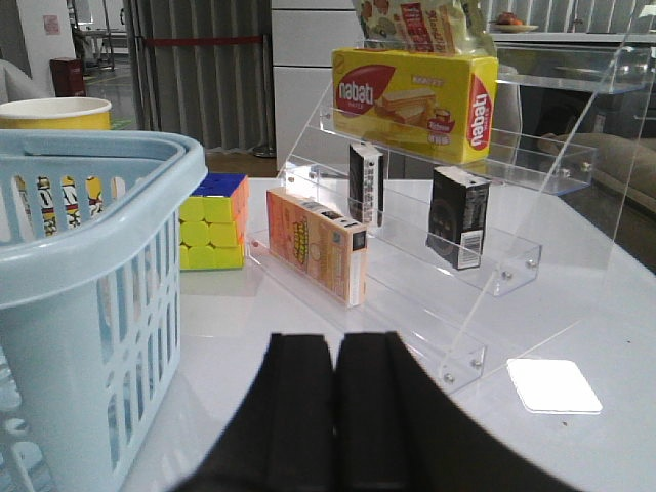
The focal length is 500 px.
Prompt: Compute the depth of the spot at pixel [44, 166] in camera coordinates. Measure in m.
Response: 0.38 metres

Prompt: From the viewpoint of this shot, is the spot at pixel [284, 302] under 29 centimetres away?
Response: No

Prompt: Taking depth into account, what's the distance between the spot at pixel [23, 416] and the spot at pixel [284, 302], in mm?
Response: 298 millimetres

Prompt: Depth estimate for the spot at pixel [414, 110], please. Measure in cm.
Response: 49 centimetres

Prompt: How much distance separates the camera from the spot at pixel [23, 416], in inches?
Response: 9 inches

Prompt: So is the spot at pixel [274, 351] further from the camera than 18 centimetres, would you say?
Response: No

